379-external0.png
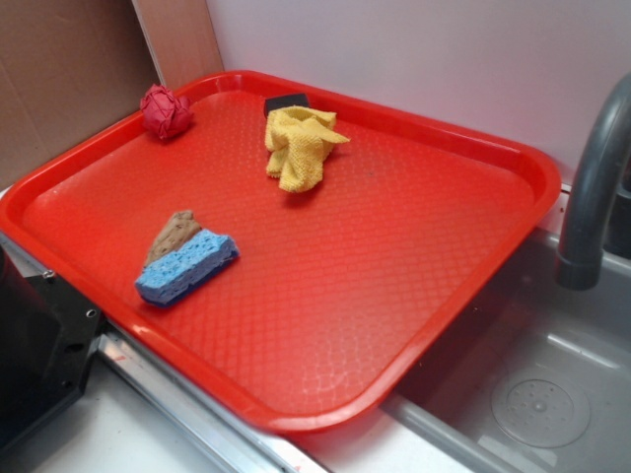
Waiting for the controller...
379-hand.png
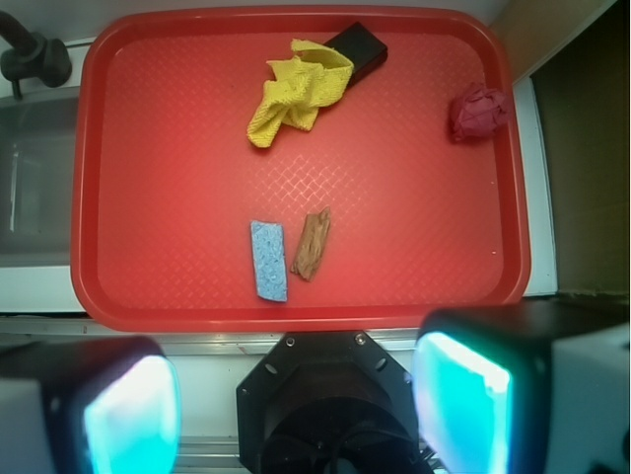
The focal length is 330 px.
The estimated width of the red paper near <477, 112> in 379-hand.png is 0.05 meters.
